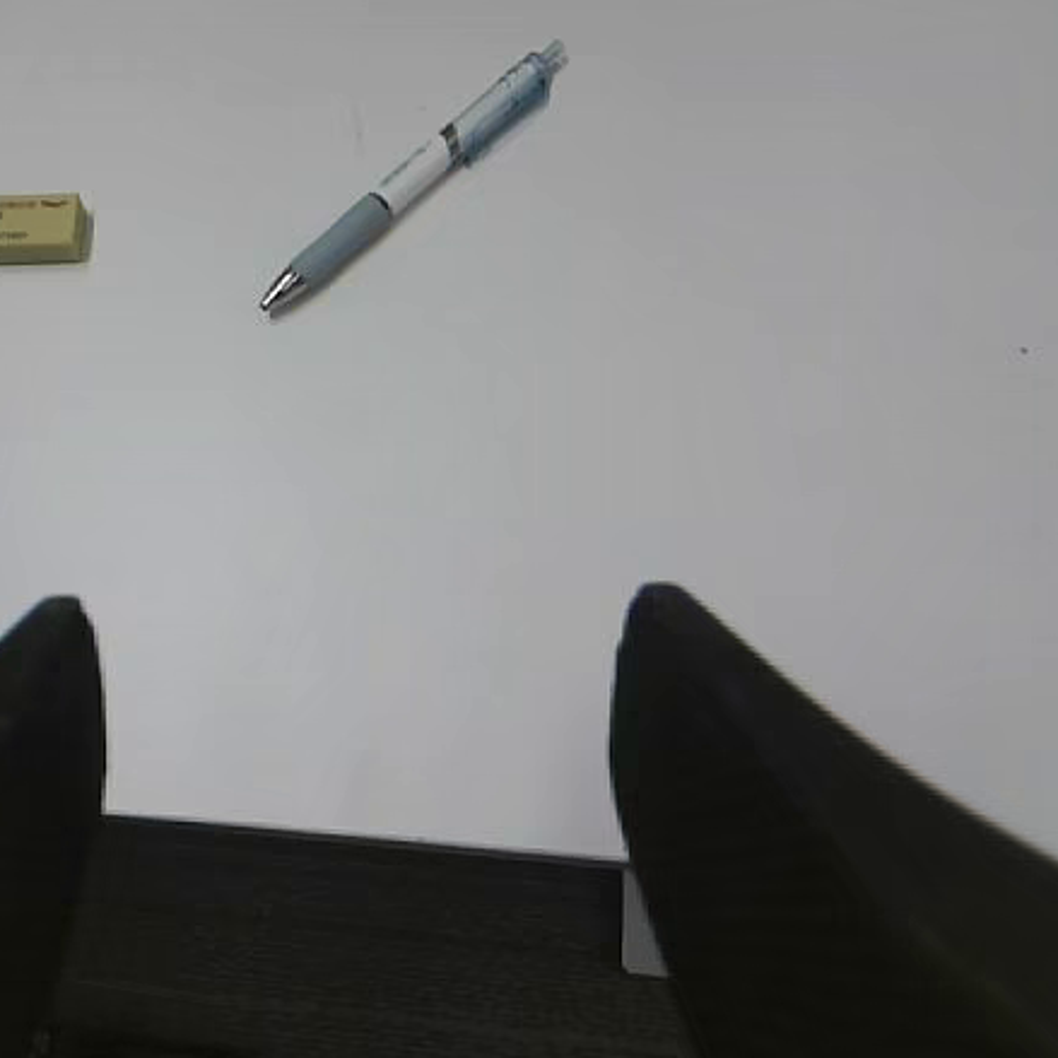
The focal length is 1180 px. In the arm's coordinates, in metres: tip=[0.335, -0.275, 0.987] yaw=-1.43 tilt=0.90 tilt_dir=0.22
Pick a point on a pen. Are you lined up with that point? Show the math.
Pen: pixel (521, 92)
Where the gripper would land if it went straight down: (457, 1000)
Error right in the image: about 0.042 m
Error up in the image: about 0.255 m
Image right, in the arm's axes = (cos(yaw), sin(yaw)) = (cos(-1.43), sin(-1.43)) = (0.140, -0.990)
Image up, in the arm's axes = (-sin(yaw), cos(yaw)) = (0.990, 0.140)
Move = error right * image right + error up * image up = 0.042 * (0.140, -0.990) + 0.255 * (0.990, 0.140) = (0.258, -0.006) m
Goal = tip + move = (0.335, -0.275) + (0.258, -0.006) = (0.593, -0.281) m
Distance to move = sqrt(0.258^2 + (-0.006)^2) = 0.258 m
Lined up (within 0.02 m)? 0.258 >= 0.02, so no
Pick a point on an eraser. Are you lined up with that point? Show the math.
Eraser: pixel (27, 227)
Where the gripper would land if it went straight down: (457, 1000)
Error right in the image: about -0.121 m
Error up in the image: about 0.206 m
Image right, in the arm's axes = (cos(yaw), sin(yaw)) = (cos(-1.43), sin(-1.43)) = (0.140, -0.990)
Image up, in the arm's axes = (-sin(yaw), cos(yaw)) = (0.990, 0.140)
Move = error right * image right + error up * image up = -0.121 * (0.140, -0.990) + 0.206 * (0.990, 0.140) = (0.187, 0.149) m
Goal = tip + move = (0.335, -0.275) + (0.187, 0.149) = (0.522, -0.126) m
Distance to move = sqrt(0.187^2 + 0.149^2) = 0.239 m
Lined up (within 0.02 m)? 0.239 >= 0.02, so no
